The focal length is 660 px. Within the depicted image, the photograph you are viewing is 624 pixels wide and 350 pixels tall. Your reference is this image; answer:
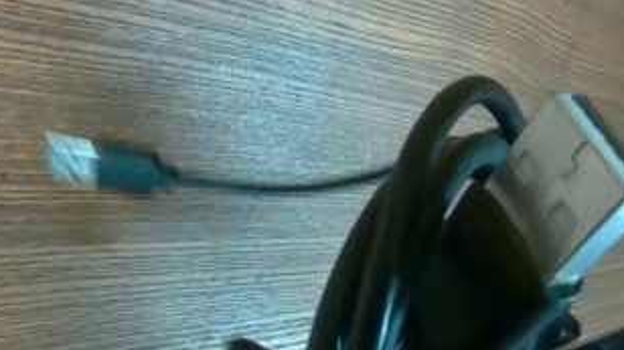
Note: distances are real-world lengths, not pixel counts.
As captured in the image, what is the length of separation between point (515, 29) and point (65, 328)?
25.6 cm

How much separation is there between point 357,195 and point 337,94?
4.8cm

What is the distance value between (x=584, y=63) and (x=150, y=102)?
11.06 inches

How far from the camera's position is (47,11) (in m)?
0.191

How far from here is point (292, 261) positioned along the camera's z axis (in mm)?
278

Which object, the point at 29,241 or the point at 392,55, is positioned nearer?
the point at 29,241

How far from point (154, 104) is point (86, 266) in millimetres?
58

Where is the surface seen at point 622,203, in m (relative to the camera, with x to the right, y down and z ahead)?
(0.050, 0.005, 0.104)

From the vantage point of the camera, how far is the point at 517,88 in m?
0.356

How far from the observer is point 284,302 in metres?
0.280

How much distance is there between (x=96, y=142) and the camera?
20.9 centimetres

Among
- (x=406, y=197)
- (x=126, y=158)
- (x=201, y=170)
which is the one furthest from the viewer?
(x=201, y=170)

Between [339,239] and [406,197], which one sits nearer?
[406,197]

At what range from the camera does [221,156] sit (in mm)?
242

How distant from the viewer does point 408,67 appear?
0.969ft

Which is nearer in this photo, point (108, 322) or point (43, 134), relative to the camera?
point (43, 134)

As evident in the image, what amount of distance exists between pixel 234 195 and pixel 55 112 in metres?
0.074

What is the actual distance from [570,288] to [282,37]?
15.9 cm

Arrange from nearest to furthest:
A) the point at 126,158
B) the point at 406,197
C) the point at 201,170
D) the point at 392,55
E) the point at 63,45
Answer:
1. the point at 406,197
2. the point at 63,45
3. the point at 126,158
4. the point at 201,170
5. the point at 392,55

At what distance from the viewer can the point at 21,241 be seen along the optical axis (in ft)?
0.658

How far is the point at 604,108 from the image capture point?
424 mm

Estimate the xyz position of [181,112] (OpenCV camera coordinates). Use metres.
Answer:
(-0.044, -0.021, 0.226)

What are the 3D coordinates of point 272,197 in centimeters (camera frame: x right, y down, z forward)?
(-1.6, 0.9, 26.2)
